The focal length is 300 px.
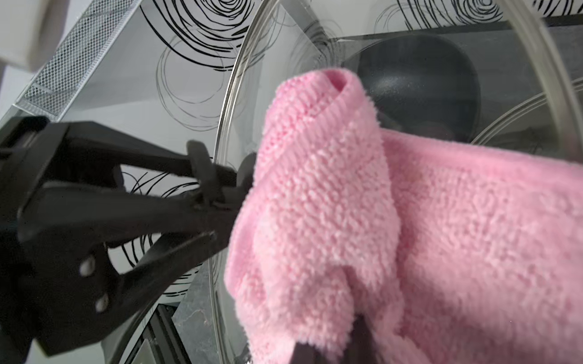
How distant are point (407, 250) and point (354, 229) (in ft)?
0.107

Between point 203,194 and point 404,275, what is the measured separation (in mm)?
96

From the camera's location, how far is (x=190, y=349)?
0.631m

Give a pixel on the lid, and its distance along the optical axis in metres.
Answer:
(423,7), 0.522 metres

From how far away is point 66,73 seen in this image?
1.690 feet

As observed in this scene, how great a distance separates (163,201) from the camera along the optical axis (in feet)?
0.453

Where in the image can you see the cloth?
[470, 238]

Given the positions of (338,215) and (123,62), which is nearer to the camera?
(338,215)

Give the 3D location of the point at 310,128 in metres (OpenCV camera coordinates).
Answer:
(0.006, -0.014, 0.080)

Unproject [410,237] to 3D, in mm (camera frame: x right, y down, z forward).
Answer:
(40, 17, 96)

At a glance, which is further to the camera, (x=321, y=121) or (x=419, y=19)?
(x=419, y=19)

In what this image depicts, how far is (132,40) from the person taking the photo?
1.972 ft

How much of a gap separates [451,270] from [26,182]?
0.154 m

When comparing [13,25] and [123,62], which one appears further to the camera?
[123,62]

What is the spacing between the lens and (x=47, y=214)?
4.57 inches

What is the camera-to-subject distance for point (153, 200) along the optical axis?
13.6 centimetres

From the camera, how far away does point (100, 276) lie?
13.7cm

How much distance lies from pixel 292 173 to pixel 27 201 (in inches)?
3.95

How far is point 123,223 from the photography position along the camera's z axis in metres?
0.127
